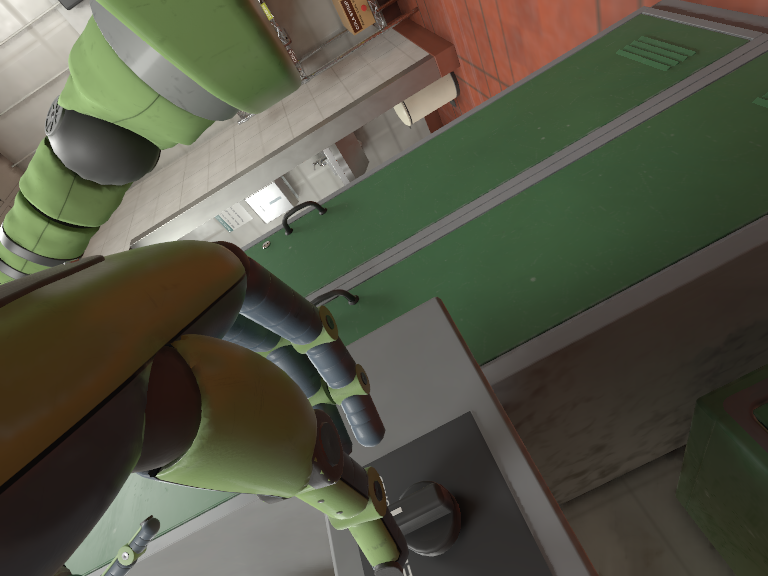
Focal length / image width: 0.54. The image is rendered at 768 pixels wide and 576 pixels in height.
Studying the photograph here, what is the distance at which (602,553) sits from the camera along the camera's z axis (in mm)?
739

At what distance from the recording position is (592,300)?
0.541 meters

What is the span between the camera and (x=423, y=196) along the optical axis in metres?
0.822

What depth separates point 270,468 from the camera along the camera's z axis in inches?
3.64

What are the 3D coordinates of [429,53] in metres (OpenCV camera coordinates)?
(0.249, -1.285, 2.319)

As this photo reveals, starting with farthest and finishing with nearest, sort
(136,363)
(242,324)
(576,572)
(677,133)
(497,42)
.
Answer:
(497,42) → (677,133) → (576,572) → (242,324) → (136,363)

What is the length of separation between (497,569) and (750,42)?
918 millimetres

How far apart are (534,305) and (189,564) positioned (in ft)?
2.109

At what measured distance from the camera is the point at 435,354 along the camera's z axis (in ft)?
0.941

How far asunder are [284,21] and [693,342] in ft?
9.951

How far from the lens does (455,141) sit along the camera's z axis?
89.0cm

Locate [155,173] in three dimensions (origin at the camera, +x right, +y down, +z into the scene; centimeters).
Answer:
(-167.7, -84.0, 310.6)

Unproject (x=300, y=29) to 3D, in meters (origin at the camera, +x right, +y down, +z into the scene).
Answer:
(-0.551, -1.705, 2.792)

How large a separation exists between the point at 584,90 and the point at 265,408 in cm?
92.2

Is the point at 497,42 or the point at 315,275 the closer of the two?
the point at 315,275

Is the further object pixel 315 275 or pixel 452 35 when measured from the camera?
pixel 452 35

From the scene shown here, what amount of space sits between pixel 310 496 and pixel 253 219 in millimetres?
3678

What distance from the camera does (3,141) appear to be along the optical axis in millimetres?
2731

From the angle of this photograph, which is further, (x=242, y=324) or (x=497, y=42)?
(x=497, y=42)

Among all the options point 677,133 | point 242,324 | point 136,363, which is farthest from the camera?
point 677,133

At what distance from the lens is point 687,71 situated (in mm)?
721

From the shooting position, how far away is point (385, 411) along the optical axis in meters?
0.277

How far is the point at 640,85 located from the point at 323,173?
2.959 meters
